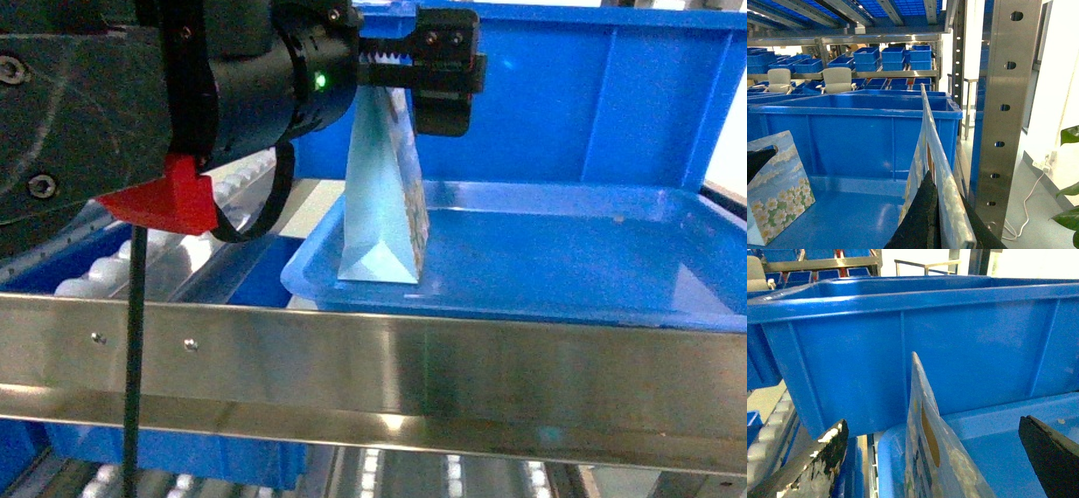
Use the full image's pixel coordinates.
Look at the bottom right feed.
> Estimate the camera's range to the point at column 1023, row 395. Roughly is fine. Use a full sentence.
The depth of the point at column 1023, row 395 is 324 mm.
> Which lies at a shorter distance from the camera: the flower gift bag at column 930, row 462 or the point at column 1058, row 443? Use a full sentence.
Of the two, the flower gift bag at column 930, row 462 and the point at column 1058, row 443, the one nearest the camera is the point at column 1058, row 443.
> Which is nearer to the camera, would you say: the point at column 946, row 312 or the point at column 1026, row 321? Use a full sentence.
Of the point at column 1026, row 321 and the point at column 946, row 312, the one nearer the lens is the point at column 946, row 312.
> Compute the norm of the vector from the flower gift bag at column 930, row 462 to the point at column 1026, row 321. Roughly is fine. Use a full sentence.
The segment joining the flower gift bag at column 930, row 462 and the point at column 1026, row 321 has a length of 224 mm.
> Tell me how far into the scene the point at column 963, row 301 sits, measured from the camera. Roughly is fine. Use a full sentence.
The point at column 963, row 301 is at a depth of 215 mm.
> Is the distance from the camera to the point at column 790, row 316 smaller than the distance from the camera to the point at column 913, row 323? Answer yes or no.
yes
